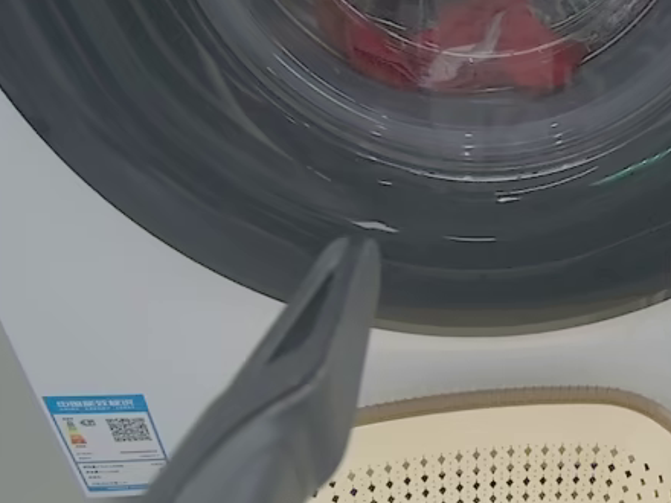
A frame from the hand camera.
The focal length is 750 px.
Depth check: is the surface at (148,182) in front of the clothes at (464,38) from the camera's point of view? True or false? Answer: True.
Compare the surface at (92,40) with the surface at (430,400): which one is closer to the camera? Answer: The surface at (92,40).
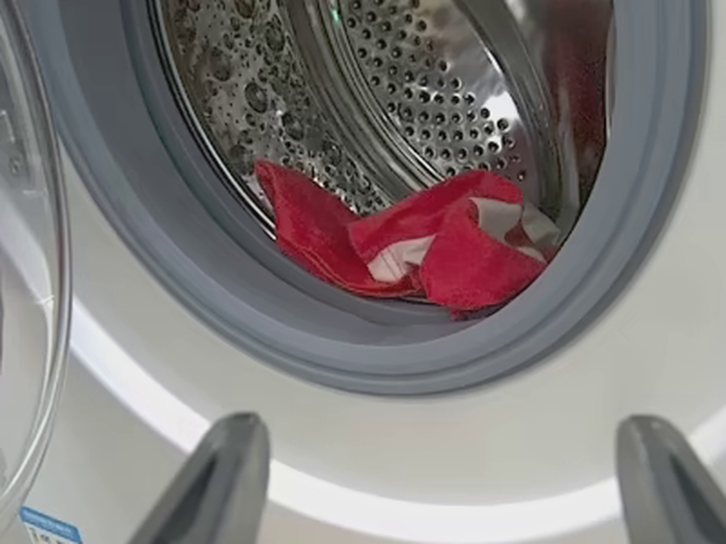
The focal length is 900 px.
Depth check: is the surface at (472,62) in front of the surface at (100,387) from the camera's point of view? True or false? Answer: False.
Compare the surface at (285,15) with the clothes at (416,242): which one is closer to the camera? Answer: The clothes at (416,242).
